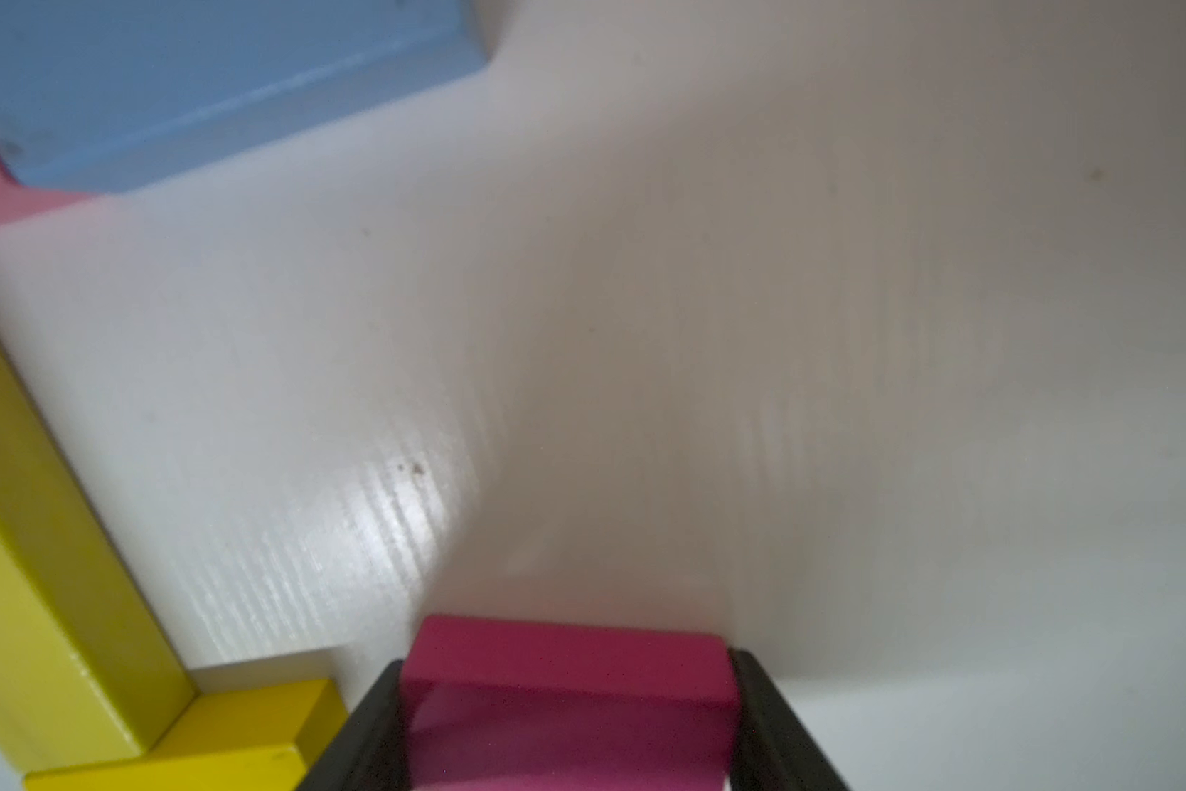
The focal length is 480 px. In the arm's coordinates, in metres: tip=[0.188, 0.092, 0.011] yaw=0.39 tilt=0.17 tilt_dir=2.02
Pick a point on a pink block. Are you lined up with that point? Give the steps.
Pink block: at (547, 713)
Going straight down, the gripper lands at: (560, 695)
Offset right in the image ≈ -0.002 m
Offset up in the image ≈ 0.006 m (measured in the arm's xy plane; from this camera angle, the point appears below the landing spot)
Image right, in the arm's axes = (cos(yaw), sin(yaw)) = (cos(0.39), sin(0.39)) = (0.925, 0.380)
Image up, in the arm's axes = (-sin(yaw), cos(yaw)) = (-0.380, 0.925)
Move = offset right × image right + offset up × image up = -0.002 × (0.925, 0.380) + 0.006 × (-0.380, 0.925) = (-0.004, 0.005) m
Goal = tip + move = (0.188, 0.092) + (-0.004, 0.005) = (0.184, 0.097) m
Distance to move = √((-0.004)² + 0.005²) = 0.006 m
Lined up (within 0.02 m)? 0.006 < 0.02, so yes
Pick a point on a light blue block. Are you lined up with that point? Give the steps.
Light blue block: at (115, 93)
Going straight down, the gripper lands at: (560, 695)
Offset right in the image ≈ -0.055 m
Offset up in the image ≈ 0.094 m
Image right, in the arm's axes = (cos(yaw), sin(yaw)) = (cos(0.39), sin(0.39)) = (0.925, 0.380)
Image up, in the arm's axes = (-sin(yaw), cos(yaw)) = (-0.380, 0.925)
Move = offset right × image right + offset up × image up = -0.055 × (0.925, 0.380) + 0.094 × (-0.380, 0.925) = (-0.087, 0.066) m
Goal = tip + move = (0.188, 0.092) + (-0.087, 0.066) = (0.101, 0.158) m
Distance to move = √((-0.087)² + 0.066²) = 0.109 m
Lined up (within 0.02 m)? 0.109 ≥ 0.02, so no
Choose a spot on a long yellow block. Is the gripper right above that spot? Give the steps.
Long yellow block: at (1, 579)
Going straight down, the gripper lands at: (560, 695)
Offset right in the image ≈ -0.096 m
Offset up in the image ≈ 0.027 m
Image right, in the arm's axes = (cos(yaw), sin(yaw)) = (cos(0.39), sin(0.39)) = (0.925, 0.380)
Image up, in the arm's axes = (-sin(yaw), cos(yaw)) = (-0.380, 0.925)
Move = offset right × image right + offset up × image up = -0.096 × (0.925, 0.380) + 0.027 × (-0.380, 0.925) = (-0.099, -0.012) m
Goal = tip + move = (0.188, 0.092) + (-0.099, -0.012) = (0.089, 0.080) m
Distance to move = √((-0.099)² + (-0.012)²) = 0.100 m
Lined up (within 0.02 m)? 0.100 ≥ 0.02, so no
